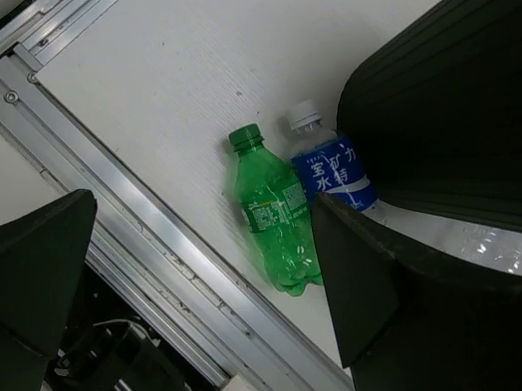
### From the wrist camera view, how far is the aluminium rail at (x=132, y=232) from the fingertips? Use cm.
25.1 centimeters

